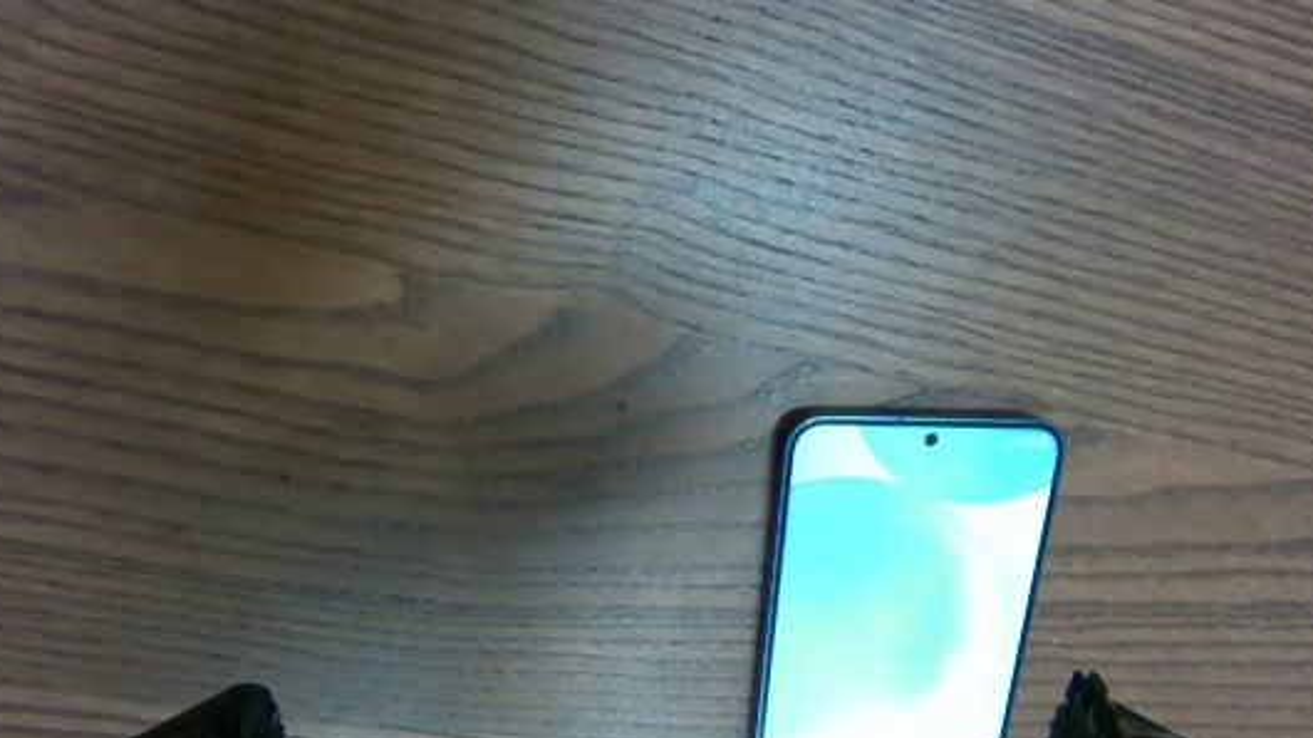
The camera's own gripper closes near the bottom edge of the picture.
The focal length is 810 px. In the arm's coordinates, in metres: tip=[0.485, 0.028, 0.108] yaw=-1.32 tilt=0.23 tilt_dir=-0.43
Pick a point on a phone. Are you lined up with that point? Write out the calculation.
Phone: pixel (915, 491)
Where the gripper would land: (608, 460)
Gap right in the image ≈ 0.078 m
Gap up in the image ≈ -0.007 m
Image right, in the arm's axes = (cos(yaw), sin(yaw)) = (cos(-1.32), sin(-1.32)) = (0.248, -0.969)
Image up, in the arm's axes = (-sin(yaw), cos(yaw)) = (0.969, 0.248)
Move = gap right · image right + gap up · image up = 0.078 · (0.248, -0.969) + (-0.007) · (0.969, 0.248) = (0.013, -0.077) m
Goal = tip + move = (0.485, 0.028) + (0.013, -0.077) = (0.498, -0.049) m
Distance to move = √(0.013² + (-0.077)²) = 0.078 m
Lined up (within 0.02 m)? 0.078 ≥ 0.02, so no
